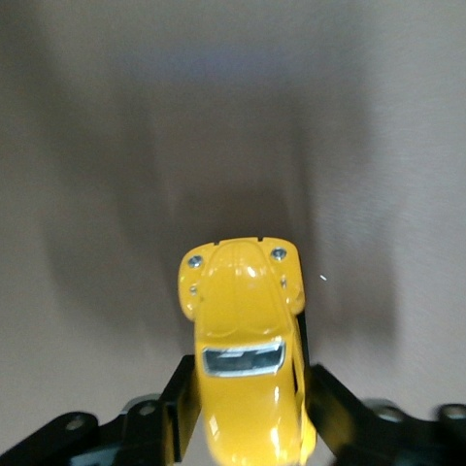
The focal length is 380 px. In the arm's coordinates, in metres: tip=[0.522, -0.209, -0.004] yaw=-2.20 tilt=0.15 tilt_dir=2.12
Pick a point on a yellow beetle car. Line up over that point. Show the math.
Yellow beetle car: at (241, 285)
Spot straight below the gripper: (256, 371)
Error right in the picture ≈ -0.001 m
Error up in the picture ≈ 0.050 m
Picture right, in the arm's axes = (cos(yaw), sin(yaw)) = (cos(-2.20), sin(-2.20)) = (-0.589, -0.808)
Picture up, in the arm's axes = (-sin(yaw), cos(yaw)) = (0.808, -0.589)
Move = error right × picture right + error up × picture up = -0.001 × (-0.589, -0.808) + 0.050 × (0.808, -0.589) = (0.041, -0.029) m
Target = tip + move = (0.522, -0.209) + (0.041, -0.029) = (0.563, -0.238) m
Distance to move = √(0.041² + (-0.029)²) = 0.050 m
Lined up before the move (within 0.02 m)? 0.050 ≥ 0.02, so no
